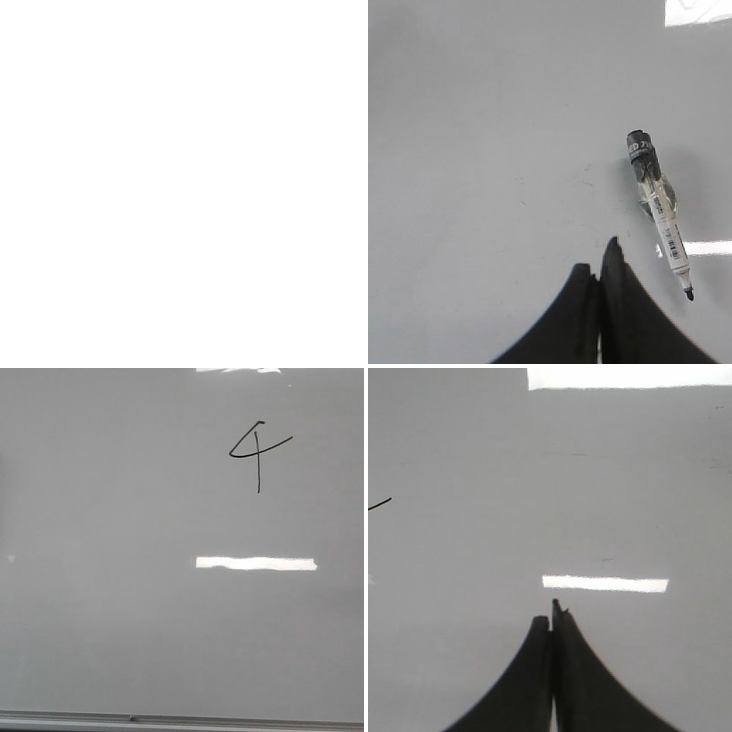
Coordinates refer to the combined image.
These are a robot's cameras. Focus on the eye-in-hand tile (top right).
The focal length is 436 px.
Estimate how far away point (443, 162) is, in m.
0.379
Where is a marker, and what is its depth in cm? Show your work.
Pixel: (660, 209)
Opposite edges: (629, 133), (689, 269)
Span in the image = √((689 − 629)² + (269 − 133)²) = 149 px
Actual span ≈ 11.6 cm
Distance = focal length × actual span ÷ span in the image = 436 × 11.6 ÷ 149 = 33.9 cm
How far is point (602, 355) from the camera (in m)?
0.106
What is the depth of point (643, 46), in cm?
39.0
